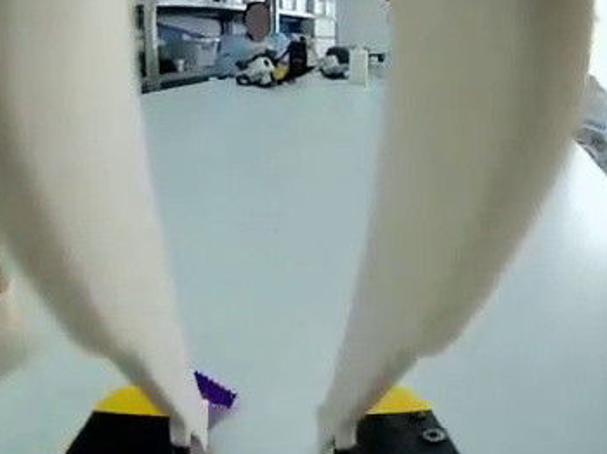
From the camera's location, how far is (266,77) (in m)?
0.957

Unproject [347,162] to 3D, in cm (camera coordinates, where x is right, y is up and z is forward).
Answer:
(5.1, 7.3, 40.8)

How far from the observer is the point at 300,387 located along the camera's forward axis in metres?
0.145

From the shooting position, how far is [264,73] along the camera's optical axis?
96.4cm

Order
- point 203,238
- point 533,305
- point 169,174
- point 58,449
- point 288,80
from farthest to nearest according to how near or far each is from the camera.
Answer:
point 288,80, point 169,174, point 203,238, point 533,305, point 58,449

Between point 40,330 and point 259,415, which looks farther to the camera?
point 40,330

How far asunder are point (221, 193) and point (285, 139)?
194 mm

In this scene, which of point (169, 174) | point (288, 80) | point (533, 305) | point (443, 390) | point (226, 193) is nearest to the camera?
point (443, 390)

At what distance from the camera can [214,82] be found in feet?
3.788

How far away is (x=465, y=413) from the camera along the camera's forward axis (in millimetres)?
130

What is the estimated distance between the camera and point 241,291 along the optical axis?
20.0 cm

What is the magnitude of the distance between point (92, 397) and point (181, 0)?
8.877 ft

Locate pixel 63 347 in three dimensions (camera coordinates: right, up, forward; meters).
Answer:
(-0.117, -0.061, 0.146)

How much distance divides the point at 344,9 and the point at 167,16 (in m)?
2.767

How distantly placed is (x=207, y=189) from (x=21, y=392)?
239 mm

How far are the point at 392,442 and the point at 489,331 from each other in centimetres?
13.0

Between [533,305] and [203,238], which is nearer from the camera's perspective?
[533,305]

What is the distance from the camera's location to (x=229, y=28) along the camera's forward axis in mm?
3130

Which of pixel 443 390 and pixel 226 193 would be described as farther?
pixel 226 193

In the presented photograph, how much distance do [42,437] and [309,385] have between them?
116 millimetres

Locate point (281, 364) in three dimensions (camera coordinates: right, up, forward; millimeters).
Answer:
(-9, -61, 155)

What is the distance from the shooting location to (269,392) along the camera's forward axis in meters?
0.141

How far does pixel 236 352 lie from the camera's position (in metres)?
0.160
